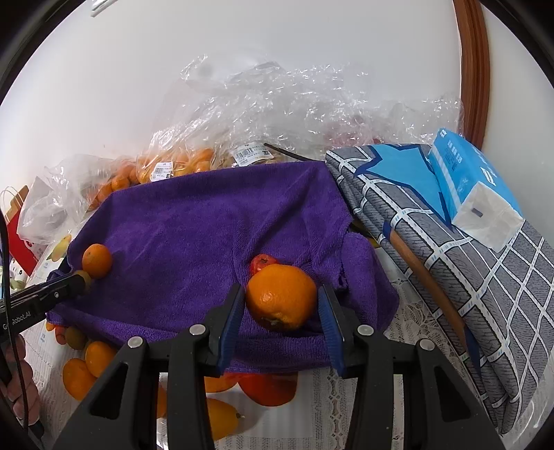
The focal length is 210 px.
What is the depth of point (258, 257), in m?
0.158
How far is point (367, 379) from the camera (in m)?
0.051
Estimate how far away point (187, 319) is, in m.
0.142
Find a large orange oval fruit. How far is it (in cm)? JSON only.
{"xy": [281, 296], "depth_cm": 10.9}
